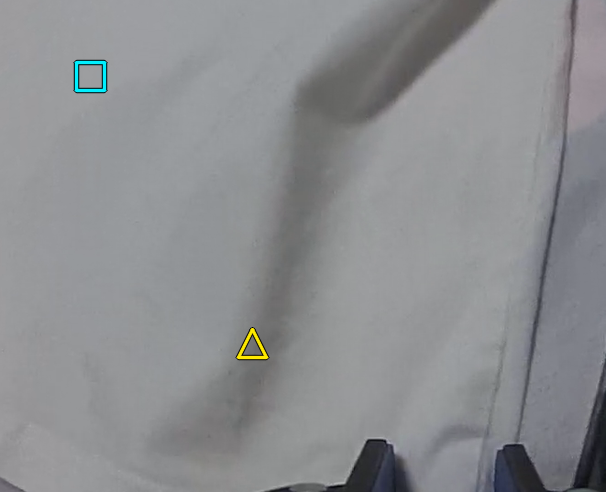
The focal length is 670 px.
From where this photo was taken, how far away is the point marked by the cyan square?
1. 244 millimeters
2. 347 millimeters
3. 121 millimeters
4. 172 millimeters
1
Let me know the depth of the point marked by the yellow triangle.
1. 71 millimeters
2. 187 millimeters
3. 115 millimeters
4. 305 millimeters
2
